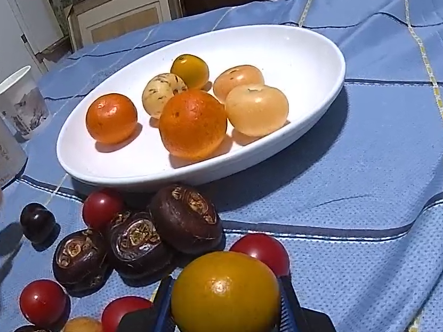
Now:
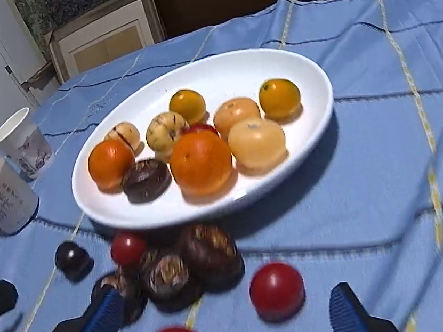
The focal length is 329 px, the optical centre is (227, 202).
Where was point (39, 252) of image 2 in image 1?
[17, 210]
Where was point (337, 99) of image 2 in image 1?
[350, 79]
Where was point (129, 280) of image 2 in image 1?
[95, 242]
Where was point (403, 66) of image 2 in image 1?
[423, 57]
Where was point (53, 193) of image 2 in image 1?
[42, 153]
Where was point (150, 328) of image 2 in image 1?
[109, 297]
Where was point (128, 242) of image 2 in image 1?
[101, 201]
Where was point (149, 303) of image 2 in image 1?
[114, 272]
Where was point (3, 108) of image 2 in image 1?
hidden
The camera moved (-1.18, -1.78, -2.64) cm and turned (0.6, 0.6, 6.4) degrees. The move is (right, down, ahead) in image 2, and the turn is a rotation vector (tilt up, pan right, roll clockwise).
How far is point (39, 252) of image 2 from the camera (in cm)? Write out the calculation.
Match in image 1: (17, 210)
Lens distortion: too large to triangulate
Depth by eye ≈ 29.8 cm
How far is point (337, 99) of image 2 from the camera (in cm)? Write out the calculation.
Match in image 1: (350, 79)
Lens distortion: too large to triangulate
Depth by eye ≈ 29.3 cm
